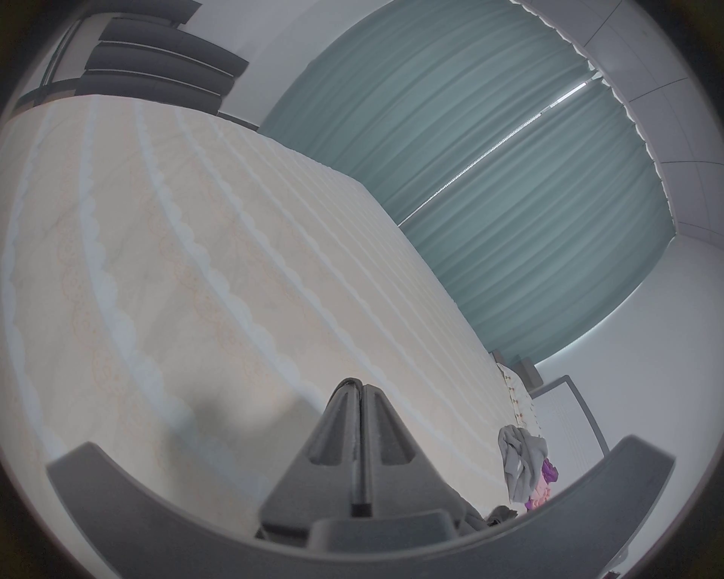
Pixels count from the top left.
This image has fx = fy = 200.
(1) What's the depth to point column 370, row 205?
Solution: ~873 mm
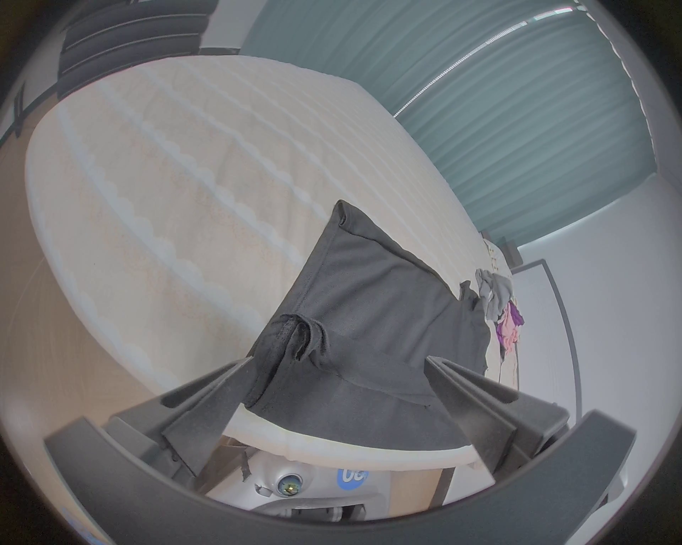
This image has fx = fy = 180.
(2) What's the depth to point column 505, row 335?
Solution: ~661 mm
